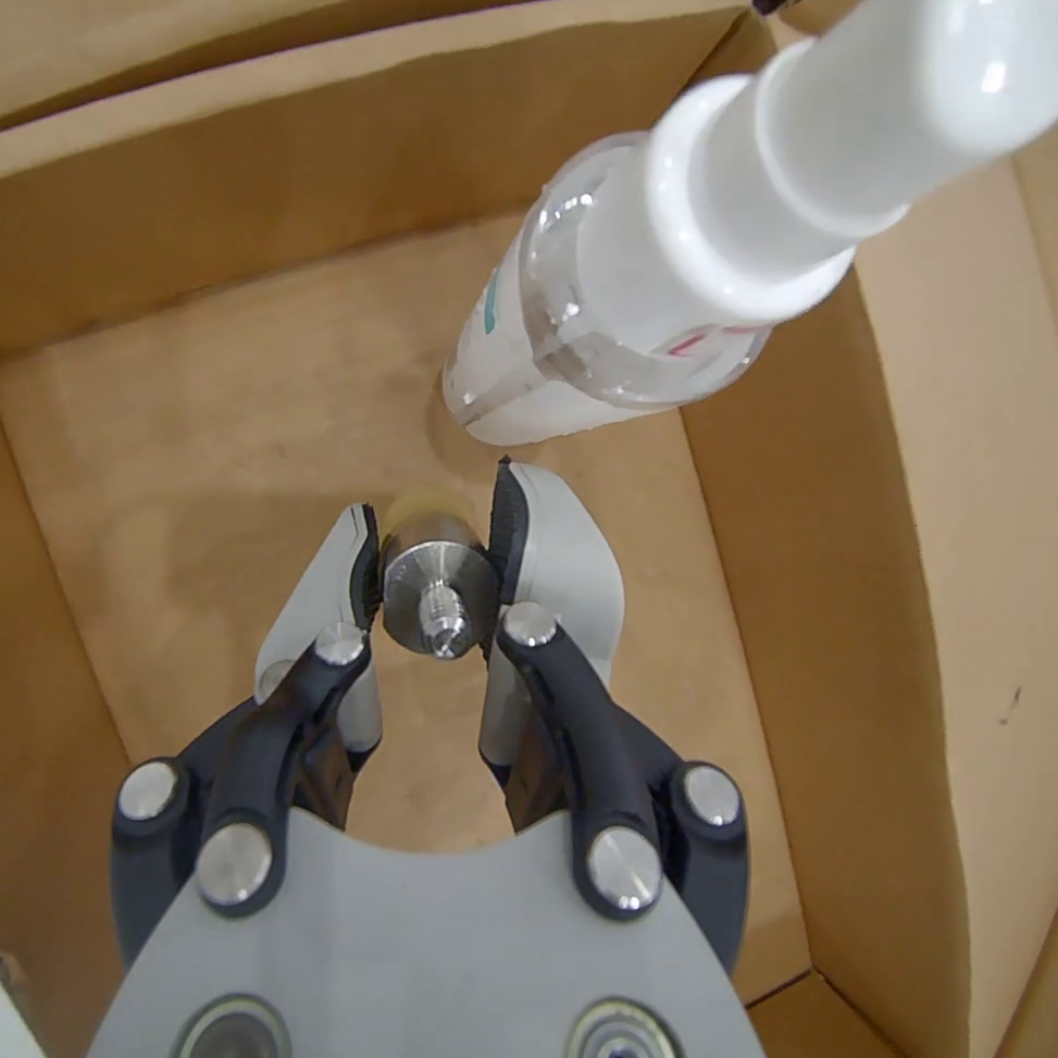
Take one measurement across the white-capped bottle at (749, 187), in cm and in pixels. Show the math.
True span ≈ 2.6 cm
Edge pixels: (678, 98), (832, 291)
Span in pixels = √((832 - 678)² + (291 - 98)²) = 247 px
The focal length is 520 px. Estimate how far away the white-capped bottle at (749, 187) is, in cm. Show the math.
Distance from the camera = focal length · true span / span in pixels = 520 · 2.6 / 247 = 5.5 cm
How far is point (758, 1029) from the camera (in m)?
0.180
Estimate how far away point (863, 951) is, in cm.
16.5
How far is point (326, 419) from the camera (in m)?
0.160
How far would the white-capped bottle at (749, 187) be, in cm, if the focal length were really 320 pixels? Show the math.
Distance from the camera = focal length · true span / span in pixels = 320 · 2.6 / 247 = 3.4 cm
